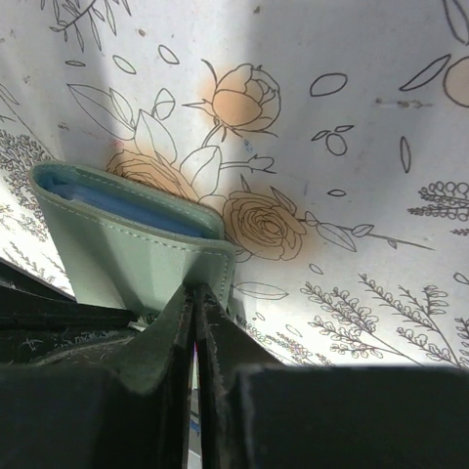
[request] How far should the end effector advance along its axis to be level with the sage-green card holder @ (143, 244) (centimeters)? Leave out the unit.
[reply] 0.7
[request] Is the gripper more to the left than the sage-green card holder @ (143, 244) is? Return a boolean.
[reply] False
